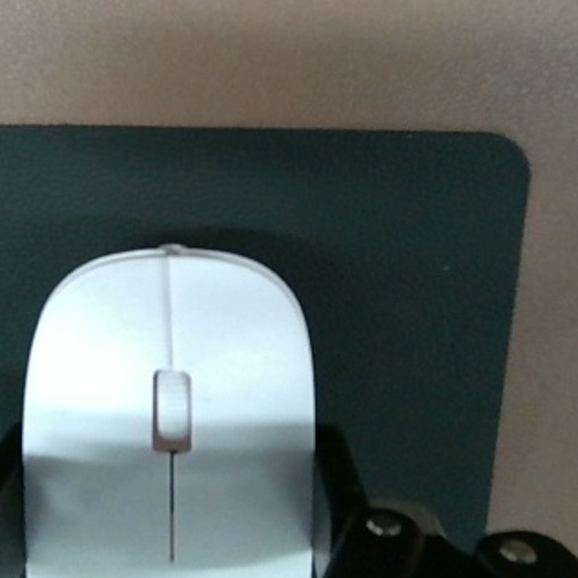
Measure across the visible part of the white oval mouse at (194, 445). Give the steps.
True size ≈ 5.5 cm
Edge pixels: (22, 445), (312, 445)
Apparent size = 312 − 22 = 290 px
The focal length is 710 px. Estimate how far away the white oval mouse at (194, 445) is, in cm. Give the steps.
Depth = focal length × true size / apparent size = 710 × 5.5 / 290 = 13.5 cm
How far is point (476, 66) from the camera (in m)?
0.16
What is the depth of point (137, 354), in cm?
13.3
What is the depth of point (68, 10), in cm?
15.4
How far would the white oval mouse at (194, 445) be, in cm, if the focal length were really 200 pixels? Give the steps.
Depth = focal length × true size / apparent size = 200 × 5.5 / 290 = 3.8 cm
